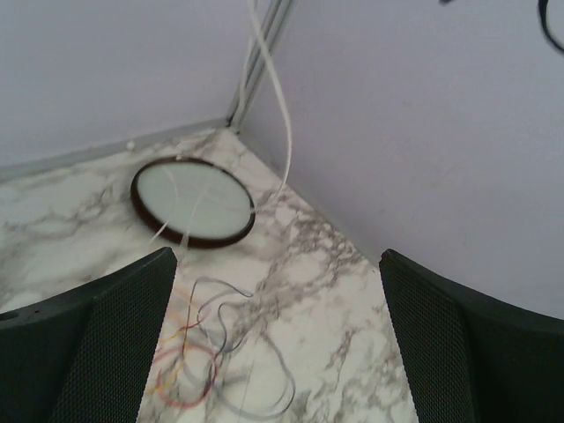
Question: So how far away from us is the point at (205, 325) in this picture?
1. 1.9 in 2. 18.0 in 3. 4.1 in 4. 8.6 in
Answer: 2. 18.0 in

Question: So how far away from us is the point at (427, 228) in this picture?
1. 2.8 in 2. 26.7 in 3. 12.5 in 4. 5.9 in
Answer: 2. 26.7 in

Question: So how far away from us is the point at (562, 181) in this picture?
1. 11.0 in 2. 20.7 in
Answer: 2. 20.7 in

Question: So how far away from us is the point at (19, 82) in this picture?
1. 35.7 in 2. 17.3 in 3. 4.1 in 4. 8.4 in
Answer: 2. 17.3 in

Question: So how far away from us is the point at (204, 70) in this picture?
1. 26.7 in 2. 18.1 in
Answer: 1. 26.7 in

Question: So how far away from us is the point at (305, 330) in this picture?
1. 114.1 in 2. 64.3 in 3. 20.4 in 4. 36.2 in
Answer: 3. 20.4 in

